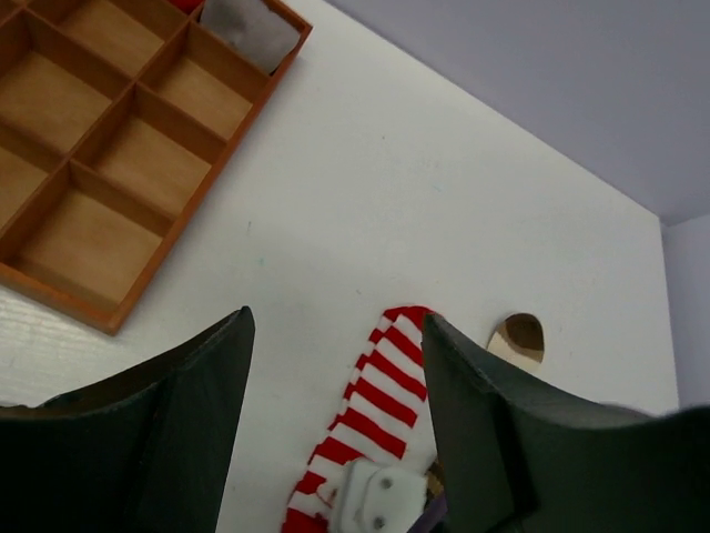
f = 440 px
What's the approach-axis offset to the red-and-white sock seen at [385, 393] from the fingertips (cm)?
9.7 cm

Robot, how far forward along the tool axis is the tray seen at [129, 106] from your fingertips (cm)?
24.4 cm

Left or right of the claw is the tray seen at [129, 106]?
Left

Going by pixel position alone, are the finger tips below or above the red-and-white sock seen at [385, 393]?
Above

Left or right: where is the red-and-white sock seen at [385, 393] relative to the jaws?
Right

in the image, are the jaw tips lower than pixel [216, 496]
No

